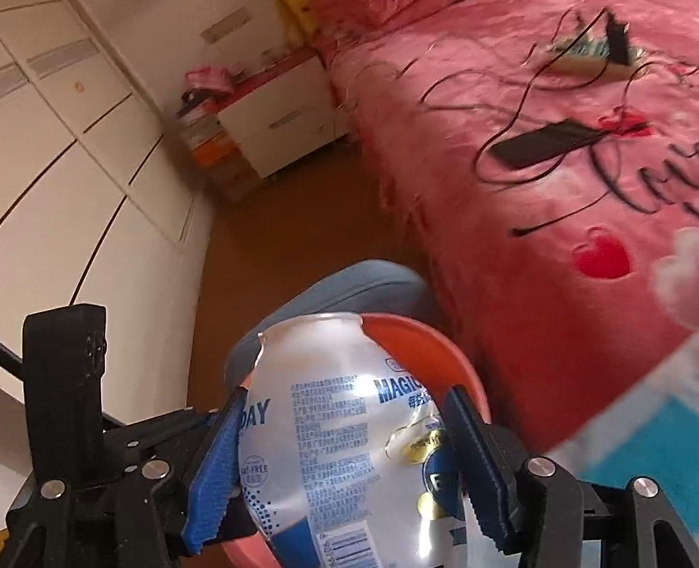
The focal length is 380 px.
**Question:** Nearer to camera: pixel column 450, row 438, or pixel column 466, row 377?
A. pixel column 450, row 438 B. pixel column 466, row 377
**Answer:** A

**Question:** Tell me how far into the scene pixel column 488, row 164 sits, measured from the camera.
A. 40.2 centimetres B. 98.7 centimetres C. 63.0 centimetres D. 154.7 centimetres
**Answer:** A

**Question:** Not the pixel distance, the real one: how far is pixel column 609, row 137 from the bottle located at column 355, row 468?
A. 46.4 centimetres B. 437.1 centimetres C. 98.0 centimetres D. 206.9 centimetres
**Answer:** A

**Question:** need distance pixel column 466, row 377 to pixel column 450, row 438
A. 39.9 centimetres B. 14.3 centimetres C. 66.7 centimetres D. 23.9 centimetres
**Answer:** B

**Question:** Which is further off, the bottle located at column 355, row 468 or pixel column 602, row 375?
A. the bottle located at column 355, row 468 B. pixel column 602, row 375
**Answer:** B

